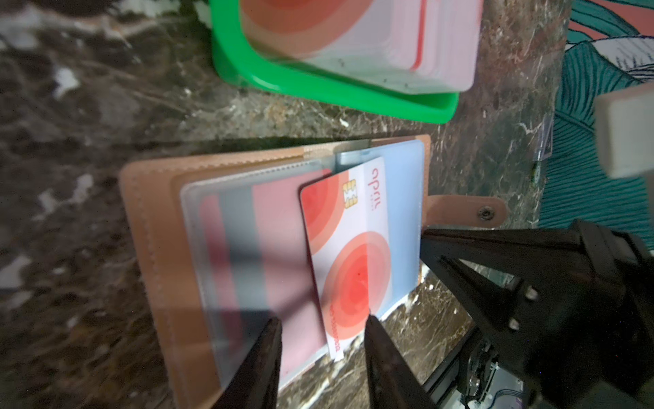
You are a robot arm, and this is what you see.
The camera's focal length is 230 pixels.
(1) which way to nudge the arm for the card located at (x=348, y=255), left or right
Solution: Right.
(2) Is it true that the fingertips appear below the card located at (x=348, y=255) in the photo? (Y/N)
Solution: Y.
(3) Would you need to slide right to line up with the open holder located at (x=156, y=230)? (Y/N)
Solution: N
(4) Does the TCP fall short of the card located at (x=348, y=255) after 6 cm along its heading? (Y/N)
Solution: N
